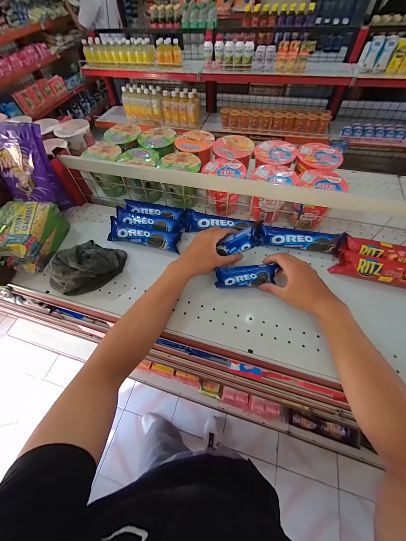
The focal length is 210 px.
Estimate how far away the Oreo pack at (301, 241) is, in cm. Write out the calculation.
Edge pixels: (261, 234), (339, 243)
Physical size ≈ 18.0 cm
Size in pixels = √((339 - 261)² + (243 - 234)²) = 79 px
Distance = focal length · physical size / size in pixels = 210 · 18.0 / 79 = 47.8 cm
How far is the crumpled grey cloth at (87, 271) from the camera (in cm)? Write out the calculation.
Edge pixels: (49, 280), (127, 254)
Physical size ≈ 18.2 cm
Size in pixels = √((127 - 49)² + (280 - 254)²) = 82 px
Distance = focal length · physical size / size in pixels = 210 · 18.2 / 82 = 46.6 cm
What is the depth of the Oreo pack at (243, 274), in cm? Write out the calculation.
Edge pixels: (215, 274), (279, 269)
Physical size ≈ 13.3 cm
Size in pixels = √((279 - 215)² + (274 - 269)²) = 64 px
Distance = focal length · physical size / size in pixels = 210 · 13.3 / 64 = 43.6 cm
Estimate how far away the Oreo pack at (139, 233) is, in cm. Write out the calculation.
Edge pixels: (110, 228), (179, 241)
Physical size ≈ 17.4 cm
Size in pixels = √((179 - 110)² + (241 - 228)²) = 70 px
Distance = focal length · physical size / size in pixels = 210 · 17.4 / 70 = 52.2 cm
